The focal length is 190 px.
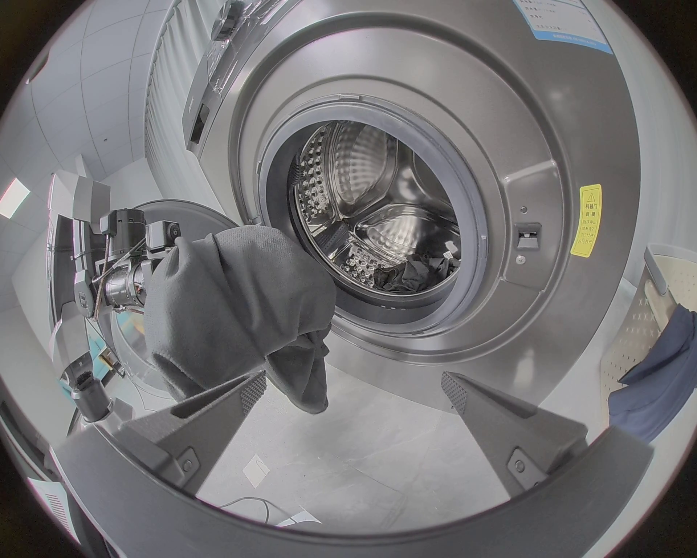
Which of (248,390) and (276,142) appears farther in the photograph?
(276,142)

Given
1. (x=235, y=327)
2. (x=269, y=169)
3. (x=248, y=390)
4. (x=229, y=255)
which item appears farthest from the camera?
(x=269, y=169)

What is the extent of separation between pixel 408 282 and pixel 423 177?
23.5cm

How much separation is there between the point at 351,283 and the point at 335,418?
16.35 inches

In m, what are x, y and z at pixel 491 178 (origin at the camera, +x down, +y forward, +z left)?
(-0.072, 0.107, -0.103)

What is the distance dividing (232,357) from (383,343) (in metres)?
0.275

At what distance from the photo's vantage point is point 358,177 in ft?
1.554

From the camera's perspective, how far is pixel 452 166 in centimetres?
11.5

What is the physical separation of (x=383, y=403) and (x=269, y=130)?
25.15 inches

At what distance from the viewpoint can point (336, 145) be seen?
44.5 centimetres

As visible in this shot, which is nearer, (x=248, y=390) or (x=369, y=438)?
(x=248, y=390)

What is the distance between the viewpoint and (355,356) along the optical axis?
435mm

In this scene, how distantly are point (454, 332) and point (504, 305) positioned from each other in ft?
0.251

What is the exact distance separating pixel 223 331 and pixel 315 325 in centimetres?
8.9

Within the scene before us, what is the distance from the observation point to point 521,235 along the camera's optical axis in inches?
4.54

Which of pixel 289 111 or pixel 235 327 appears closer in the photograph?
pixel 235 327

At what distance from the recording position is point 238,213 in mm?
325

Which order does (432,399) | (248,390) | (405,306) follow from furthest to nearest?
(432,399) → (405,306) → (248,390)

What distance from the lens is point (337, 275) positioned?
39.6cm

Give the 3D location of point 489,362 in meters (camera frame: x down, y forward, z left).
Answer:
(0.115, 0.204, -0.189)

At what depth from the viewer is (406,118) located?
11.0 cm

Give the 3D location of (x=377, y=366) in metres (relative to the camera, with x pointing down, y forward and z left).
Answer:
(0.200, 0.401, -0.063)

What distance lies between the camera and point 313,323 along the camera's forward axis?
0.172 m
